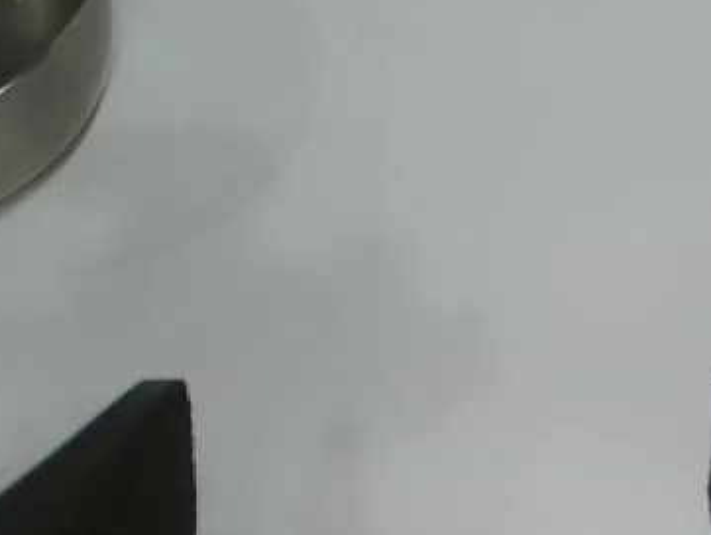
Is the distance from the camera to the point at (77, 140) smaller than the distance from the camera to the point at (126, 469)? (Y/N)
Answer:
N
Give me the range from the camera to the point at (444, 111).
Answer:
0.441 metres
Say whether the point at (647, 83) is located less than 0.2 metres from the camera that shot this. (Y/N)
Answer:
N
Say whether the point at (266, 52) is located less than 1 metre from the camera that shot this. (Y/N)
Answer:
Y
